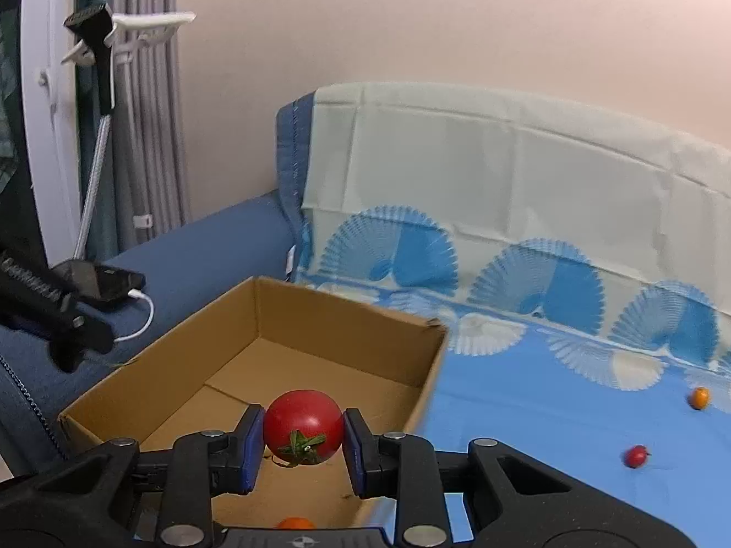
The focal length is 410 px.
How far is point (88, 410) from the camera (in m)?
0.364
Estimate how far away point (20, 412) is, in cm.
33.3
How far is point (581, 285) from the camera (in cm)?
63.6
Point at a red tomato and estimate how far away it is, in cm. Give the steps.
Pixel: (304, 426)
Edges: (300, 389), (306, 465)
Size in pixels = sqrt((306 - 300)**2 + (465 - 389)**2) = 76 px
Real size ~ 2.5 cm
Depth = focal length * real size / size in pixels = 410 * 2.5 / 76 = 13.5 cm
